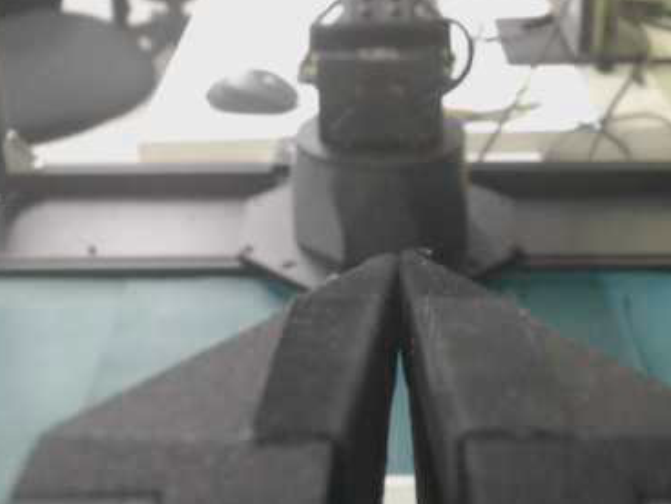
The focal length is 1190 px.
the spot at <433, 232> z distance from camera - 30.5 in
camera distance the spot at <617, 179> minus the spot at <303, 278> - 5.9 in
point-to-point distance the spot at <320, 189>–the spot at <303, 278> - 2.3 in
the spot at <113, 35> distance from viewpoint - 82.0 in
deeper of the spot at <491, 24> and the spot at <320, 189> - The spot at <491, 24>
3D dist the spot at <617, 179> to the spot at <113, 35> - 53.3 in
